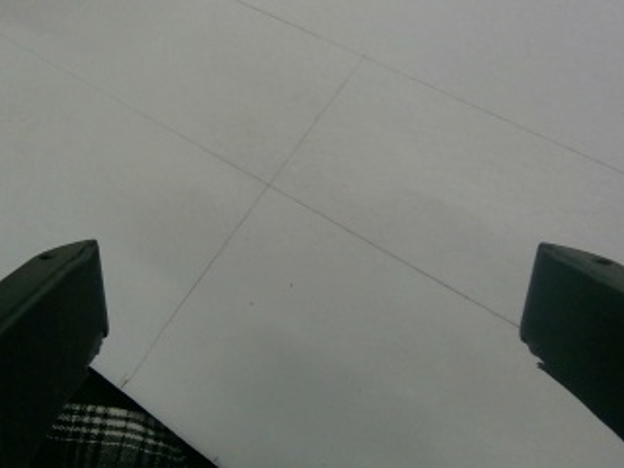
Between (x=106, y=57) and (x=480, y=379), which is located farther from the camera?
(x=106, y=57)

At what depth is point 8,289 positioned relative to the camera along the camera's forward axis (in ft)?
0.213

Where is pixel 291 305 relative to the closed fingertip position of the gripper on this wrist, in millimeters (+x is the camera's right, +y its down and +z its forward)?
(-7, 24, 70)

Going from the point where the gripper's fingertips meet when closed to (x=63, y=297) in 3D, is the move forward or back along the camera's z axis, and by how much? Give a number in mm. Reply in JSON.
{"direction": "back", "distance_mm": 42}

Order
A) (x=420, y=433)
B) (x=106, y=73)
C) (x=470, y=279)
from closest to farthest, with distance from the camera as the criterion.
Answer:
(x=420, y=433), (x=470, y=279), (x=106, y=73)

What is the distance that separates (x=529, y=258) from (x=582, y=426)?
0.222 ft

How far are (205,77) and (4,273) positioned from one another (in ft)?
0.457

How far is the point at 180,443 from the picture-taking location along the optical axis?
162 millimetres

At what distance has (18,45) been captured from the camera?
22.8cm

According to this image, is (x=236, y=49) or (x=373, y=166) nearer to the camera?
(x=373, y=166)

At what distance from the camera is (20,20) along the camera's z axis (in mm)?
235

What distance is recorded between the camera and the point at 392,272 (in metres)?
0.190

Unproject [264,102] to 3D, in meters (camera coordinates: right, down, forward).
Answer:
(-0.025, -0.069, 0.220)

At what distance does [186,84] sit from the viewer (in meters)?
0.222

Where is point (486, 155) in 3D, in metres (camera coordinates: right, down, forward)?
(0.084, -0.038, 0.213)

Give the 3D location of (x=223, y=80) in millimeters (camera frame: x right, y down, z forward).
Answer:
(-48, -82, 224)

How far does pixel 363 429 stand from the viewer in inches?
6.58

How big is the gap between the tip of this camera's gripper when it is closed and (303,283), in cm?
7.5

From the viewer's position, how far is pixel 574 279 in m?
0.083

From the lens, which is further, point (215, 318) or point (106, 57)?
point (106, 57)

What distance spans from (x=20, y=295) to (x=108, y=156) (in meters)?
0.160

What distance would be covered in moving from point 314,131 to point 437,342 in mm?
114

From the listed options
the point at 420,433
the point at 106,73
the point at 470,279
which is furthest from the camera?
the point at 106,73

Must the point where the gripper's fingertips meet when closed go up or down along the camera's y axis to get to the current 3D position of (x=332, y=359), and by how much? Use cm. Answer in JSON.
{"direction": "down", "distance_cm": 4.5}

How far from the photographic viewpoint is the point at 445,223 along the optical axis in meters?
0.199

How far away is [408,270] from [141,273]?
0.390ft

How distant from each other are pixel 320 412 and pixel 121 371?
0.274ft
